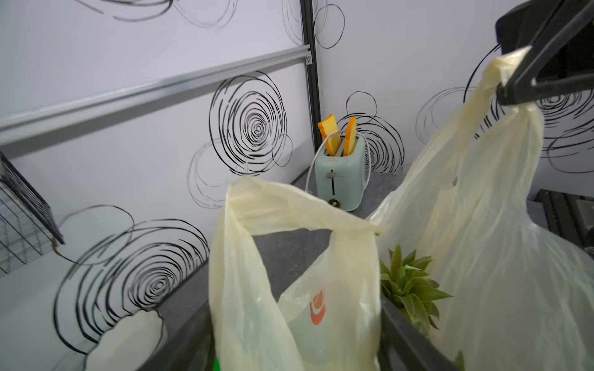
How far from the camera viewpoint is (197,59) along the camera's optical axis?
1.624 feet

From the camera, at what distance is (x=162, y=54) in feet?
1.443

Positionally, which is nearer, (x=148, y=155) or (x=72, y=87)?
(x=72, y=87)

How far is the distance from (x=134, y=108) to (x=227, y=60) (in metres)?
0.258

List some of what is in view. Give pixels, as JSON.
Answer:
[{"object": "strip", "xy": [289, 212]}]

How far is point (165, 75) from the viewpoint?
1.478 feet

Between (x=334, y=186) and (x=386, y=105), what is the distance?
1.208 feet

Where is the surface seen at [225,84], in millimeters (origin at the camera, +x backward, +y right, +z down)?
(-575, -192, -268)

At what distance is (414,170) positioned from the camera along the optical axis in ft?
0.718

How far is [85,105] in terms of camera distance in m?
0.342

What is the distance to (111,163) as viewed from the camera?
1.371ft

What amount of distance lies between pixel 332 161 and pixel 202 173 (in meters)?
0.367

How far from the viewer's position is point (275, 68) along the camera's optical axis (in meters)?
0.700

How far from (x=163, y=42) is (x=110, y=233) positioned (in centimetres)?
39.7

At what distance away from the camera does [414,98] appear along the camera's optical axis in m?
0.671

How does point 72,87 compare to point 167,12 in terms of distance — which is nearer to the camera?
point 72,87

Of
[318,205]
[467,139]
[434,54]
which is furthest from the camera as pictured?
[434,54]

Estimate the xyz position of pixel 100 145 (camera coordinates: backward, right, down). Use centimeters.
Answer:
(-39.8, -37.4, -7.6)
